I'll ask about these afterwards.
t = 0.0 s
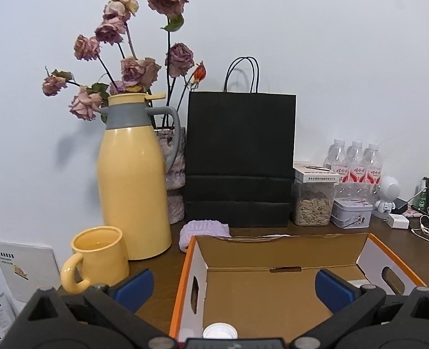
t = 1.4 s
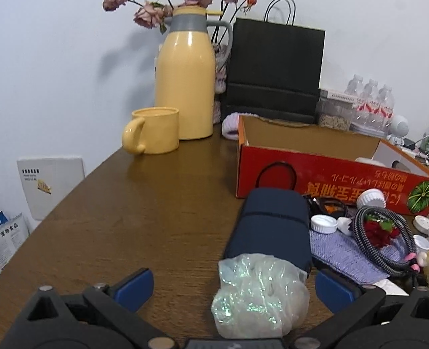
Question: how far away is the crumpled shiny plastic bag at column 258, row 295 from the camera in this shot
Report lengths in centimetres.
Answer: roughly 11 cm

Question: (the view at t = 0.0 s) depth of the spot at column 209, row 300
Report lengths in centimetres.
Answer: roughly 33 cm

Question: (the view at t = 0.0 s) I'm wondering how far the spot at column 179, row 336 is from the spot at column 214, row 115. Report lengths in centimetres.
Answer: roughly 47 cm

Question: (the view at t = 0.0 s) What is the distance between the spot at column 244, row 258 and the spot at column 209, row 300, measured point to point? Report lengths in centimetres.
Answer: roughly 10 cm

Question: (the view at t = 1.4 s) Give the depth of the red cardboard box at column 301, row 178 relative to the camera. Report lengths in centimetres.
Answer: roughly 29 cm

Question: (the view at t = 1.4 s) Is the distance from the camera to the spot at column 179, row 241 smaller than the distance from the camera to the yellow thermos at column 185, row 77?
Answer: yes

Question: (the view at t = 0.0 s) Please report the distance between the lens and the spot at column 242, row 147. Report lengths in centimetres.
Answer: roughly 57 cm

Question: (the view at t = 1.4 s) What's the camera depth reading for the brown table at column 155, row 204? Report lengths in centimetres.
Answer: roughly 30 cm

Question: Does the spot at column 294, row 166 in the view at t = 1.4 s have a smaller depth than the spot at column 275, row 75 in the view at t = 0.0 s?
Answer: yes

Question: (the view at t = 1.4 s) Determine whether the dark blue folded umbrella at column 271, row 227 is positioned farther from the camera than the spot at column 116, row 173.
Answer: no

